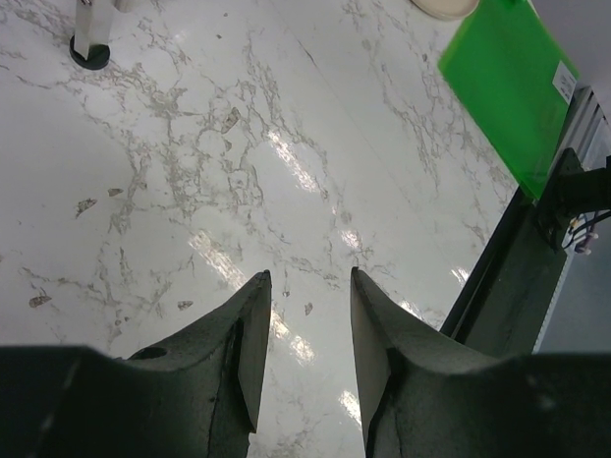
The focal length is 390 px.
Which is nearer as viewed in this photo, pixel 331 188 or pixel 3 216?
pixel 3 216

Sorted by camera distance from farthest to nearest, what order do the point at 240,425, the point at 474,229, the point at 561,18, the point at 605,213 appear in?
the point at 561,18 → the point at 605,213 → the point at 474,229 → the point at 240,425

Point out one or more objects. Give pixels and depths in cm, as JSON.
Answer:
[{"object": "green board", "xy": [509, 83], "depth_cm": 56.0}]

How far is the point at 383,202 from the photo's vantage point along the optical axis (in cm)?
39.2

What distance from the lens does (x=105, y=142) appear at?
0.260 metres

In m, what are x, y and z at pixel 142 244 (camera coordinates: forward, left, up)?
(0.264, 0.111, -0.010)

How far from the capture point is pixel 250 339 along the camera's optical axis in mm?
100

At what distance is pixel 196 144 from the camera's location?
0.295 m

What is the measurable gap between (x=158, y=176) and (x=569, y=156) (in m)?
0.650

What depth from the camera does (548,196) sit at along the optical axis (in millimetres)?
566

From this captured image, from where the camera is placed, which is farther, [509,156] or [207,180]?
[509,156]

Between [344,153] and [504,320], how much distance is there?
0.980 ft

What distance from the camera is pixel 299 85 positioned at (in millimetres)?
354

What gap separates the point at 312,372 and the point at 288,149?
191 mm

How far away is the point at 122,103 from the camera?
270 millimetres

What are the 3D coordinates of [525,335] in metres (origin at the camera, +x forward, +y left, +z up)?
(0.491, -0.286, -0.139)

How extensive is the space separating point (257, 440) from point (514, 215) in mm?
445

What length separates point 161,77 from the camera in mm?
287
